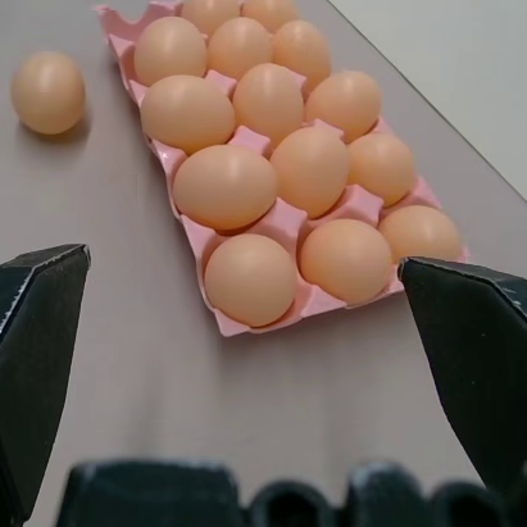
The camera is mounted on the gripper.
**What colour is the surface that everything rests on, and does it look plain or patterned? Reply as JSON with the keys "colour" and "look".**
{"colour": "grey", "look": "plain"}

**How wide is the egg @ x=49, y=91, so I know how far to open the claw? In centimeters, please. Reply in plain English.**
I'd estimate 3.8 centimeters.

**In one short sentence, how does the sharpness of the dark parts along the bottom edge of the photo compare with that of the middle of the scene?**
The dark parts along the bottom edge look blurrier than the middle of the scene.

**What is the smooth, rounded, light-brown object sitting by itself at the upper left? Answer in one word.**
Egg

